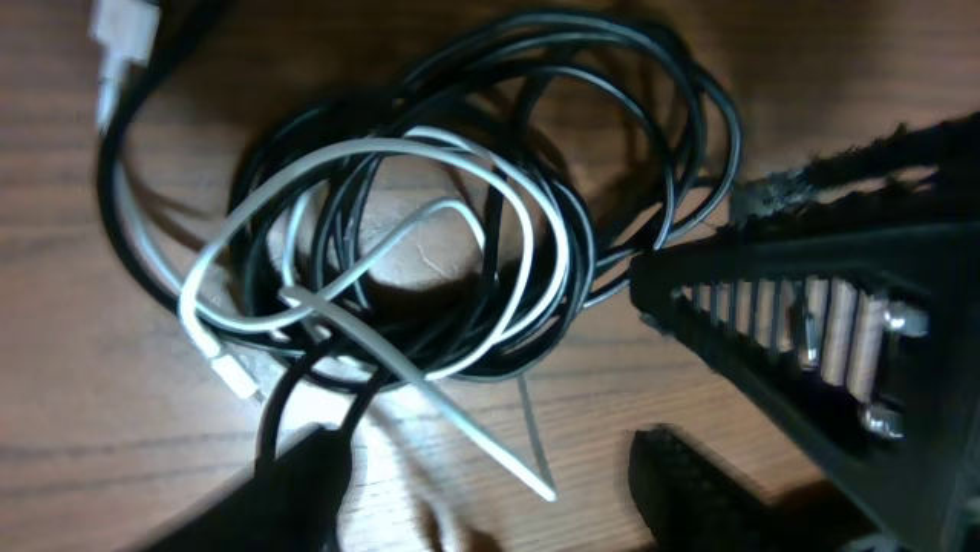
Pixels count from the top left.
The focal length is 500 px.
Which ways, and how much each, should the gripper shift so its fingertips land on the black coil seen at [614, 183]? A rough figure will do.
To get to the black coil seen at [614, 183]: 44 millimetres to the right, 23 millimetres up and 105 millimetres forward.
If you want to line up with the white connector seen at [118, 36], is it a left or a right move?
Left for the white connector seen at [118, 36].
Along the approach direction, how far must the gripper still advance to reach the white connector seen at [118, 36]? A rough figure will do.
Roughly 60 millimetres.
